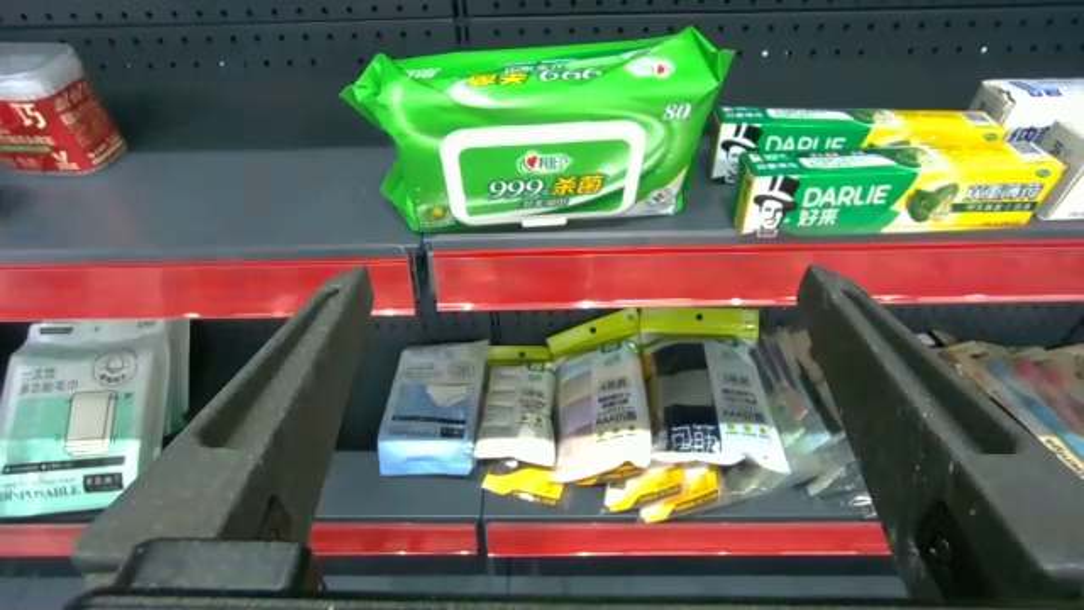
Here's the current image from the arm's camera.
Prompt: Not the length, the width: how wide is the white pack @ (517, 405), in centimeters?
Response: 9.0 cm

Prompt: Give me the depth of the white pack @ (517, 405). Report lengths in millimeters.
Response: 716 mm

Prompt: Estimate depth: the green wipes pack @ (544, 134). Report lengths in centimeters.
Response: 29.4 cm

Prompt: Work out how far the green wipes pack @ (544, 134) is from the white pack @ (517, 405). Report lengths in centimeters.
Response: 47.8 cm

